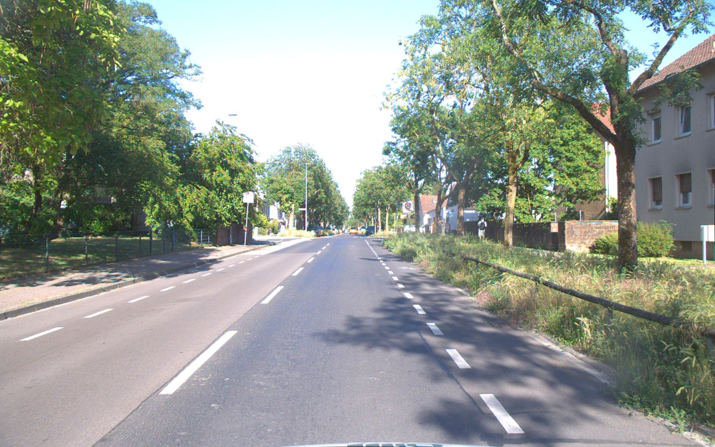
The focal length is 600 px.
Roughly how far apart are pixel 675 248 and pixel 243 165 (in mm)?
24626

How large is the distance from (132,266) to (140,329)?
1265 centimetres

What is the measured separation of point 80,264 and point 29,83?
31.1 feet

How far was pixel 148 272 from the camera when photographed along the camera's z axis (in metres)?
18.0

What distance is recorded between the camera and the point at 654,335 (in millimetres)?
6395

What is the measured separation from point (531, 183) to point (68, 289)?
109 ft

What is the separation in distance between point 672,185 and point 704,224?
17.7ft

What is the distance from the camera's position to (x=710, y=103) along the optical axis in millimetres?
22899

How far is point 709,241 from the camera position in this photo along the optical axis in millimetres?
22846

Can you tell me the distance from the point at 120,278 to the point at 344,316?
8.84 metres

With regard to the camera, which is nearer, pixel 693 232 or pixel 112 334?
pixel 112 334

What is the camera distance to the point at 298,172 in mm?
77179

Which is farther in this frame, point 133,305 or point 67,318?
point 133,305

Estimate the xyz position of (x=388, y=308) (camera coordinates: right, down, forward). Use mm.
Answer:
(443, 1471, 10404)

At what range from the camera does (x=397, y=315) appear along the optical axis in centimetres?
973

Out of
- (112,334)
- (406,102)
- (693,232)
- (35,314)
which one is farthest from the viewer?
(406,102)

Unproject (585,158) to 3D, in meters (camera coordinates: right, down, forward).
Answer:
(14.96, -3.92, 40.57)

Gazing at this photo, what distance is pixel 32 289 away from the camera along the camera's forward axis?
12.9m

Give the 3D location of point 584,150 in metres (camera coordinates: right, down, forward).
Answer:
(15.61, -4.64, 42.38)

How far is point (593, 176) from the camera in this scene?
133 feet

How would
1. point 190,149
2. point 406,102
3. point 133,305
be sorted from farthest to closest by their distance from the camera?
1. point 190,149
2. point 406,102
3. point 133,305

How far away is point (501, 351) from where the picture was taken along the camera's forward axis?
281 inches

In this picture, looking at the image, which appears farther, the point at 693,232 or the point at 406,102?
the point at 406,102
